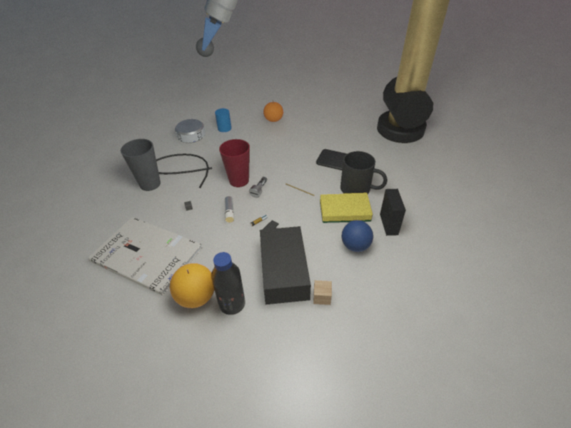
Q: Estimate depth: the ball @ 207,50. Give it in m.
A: Roughly 0.870 m.
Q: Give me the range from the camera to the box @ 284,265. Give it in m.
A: About 0.700 m from the camera.
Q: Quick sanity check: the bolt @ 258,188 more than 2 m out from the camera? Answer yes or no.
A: no
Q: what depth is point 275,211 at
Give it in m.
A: 0.879 m from the camera.
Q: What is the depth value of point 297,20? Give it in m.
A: Its depth is about 1.827 m.
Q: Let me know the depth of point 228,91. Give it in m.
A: That's 1.311 m.
